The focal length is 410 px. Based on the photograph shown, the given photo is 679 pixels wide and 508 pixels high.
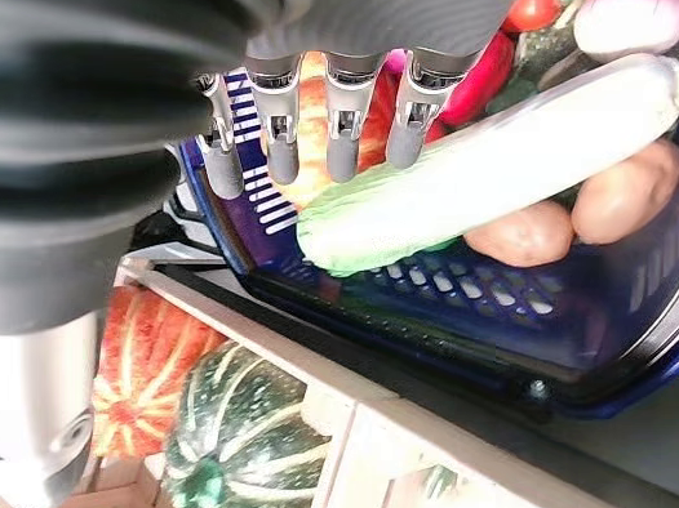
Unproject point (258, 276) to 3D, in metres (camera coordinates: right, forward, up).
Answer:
(-0.106, 0.527, -0.030)

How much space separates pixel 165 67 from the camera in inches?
2.05

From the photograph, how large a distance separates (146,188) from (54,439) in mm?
49

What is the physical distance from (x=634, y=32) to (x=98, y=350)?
0.373 meters

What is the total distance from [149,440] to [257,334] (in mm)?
221

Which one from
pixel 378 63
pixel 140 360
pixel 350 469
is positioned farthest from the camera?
pixel 140 360

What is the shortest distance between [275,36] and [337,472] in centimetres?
27.8

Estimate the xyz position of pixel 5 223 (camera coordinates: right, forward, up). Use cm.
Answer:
(-3.9, 4.5, 0.4)

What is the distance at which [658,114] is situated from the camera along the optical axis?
27.9 centimetres

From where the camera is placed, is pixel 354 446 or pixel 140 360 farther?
pixel 140 360

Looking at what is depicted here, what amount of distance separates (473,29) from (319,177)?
1.117ft

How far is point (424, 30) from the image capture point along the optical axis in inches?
3.77

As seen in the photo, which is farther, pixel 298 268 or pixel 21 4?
pixel 298 268

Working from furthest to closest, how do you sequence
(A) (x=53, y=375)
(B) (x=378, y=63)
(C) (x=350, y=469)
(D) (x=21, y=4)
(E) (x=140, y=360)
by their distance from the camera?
(E) (x=140, y=360) → (C) (x=350, y=469) → (B) (x=378, y=63) → (A) (x=53, y=375) → (D) (x=21, y=4)

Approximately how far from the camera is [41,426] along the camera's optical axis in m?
0.065

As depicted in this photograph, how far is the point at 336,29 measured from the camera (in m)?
0.090

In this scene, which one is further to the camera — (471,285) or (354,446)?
(471,285)

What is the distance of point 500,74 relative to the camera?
0.402 m

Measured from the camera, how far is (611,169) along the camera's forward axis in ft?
1.098

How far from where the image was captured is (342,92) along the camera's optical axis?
15.0 cm

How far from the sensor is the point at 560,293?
385mm

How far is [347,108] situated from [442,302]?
303mm

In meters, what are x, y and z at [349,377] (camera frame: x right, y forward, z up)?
(0.008, 0.332, -0.102)
